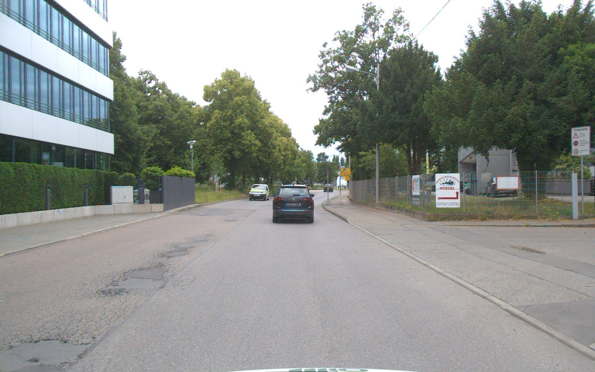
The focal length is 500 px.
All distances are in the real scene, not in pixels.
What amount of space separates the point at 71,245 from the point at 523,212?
50.1 ft

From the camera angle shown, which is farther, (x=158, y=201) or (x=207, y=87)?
(x=207, y=87)

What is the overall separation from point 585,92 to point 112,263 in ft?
58.2

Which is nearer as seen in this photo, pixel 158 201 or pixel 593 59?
pixel 593 59

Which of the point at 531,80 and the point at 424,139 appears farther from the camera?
the point at 424,139

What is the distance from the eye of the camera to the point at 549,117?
19.0 m

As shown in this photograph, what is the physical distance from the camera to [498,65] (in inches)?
778

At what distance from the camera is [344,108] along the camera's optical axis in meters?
45.2

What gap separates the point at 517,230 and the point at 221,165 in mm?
44472

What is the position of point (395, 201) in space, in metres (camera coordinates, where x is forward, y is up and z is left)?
(26.33, -0.93, -4.89)

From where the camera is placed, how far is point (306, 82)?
4155cm

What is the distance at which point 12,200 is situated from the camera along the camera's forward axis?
58.6ft

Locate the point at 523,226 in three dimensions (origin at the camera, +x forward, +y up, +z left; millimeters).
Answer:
(16593, -1379, -7324)

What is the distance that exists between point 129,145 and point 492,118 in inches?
1445

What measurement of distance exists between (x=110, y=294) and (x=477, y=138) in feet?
52.9

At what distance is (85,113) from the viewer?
3049 cm

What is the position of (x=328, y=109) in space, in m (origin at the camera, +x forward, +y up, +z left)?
(44.76, 6.26, -2.37)

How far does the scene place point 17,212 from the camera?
18336 mm

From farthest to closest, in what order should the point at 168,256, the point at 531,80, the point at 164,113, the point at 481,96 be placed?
1. the point at 164,113
2. the point at 531,80
3. the point at 481,96
4. the point at 168,256

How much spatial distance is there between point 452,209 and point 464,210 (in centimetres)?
47

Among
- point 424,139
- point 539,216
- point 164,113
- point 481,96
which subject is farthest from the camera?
point 164,113

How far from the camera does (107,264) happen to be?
10002 millimetres

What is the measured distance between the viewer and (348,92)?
133ft
